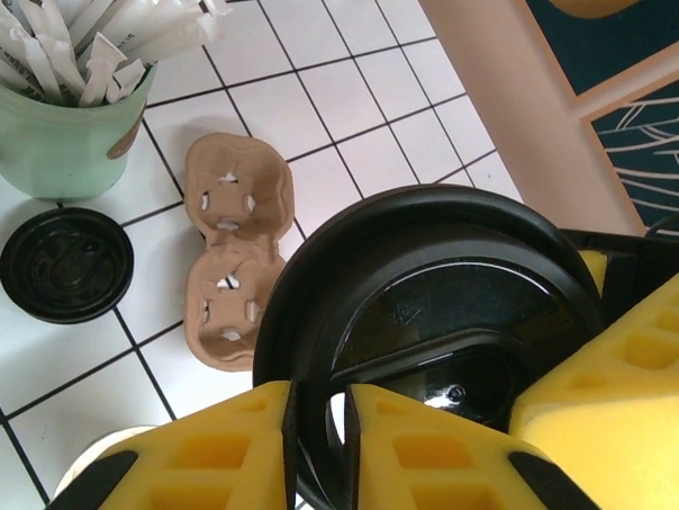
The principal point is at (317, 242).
Operator: Estimate the position of the black lid with respect to the gripper's fingertips: three numbers x, y, z in centimetres, camera axes x right, y down, z forward.
Robot: [2.7, -2.2, 0.6]
Operator: Give me the position of the brown pulp cup carrier, taking the gripper's closed fingertip point as the reference, in centimetres along the camera axes (x right, y down, z forward).
Robot: [-7.6, -1.3, 31.8]
